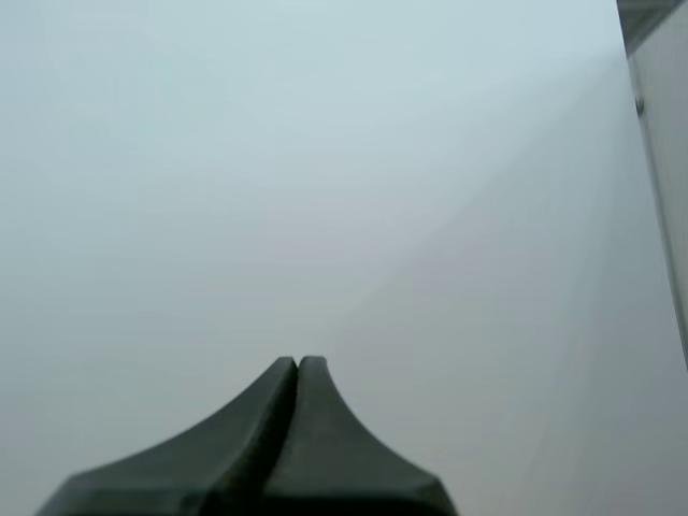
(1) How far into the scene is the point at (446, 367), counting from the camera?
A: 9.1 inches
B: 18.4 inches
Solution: B
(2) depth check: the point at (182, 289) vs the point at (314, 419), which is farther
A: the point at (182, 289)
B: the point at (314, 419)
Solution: A
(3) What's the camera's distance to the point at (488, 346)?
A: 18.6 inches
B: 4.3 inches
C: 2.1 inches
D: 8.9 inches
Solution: A
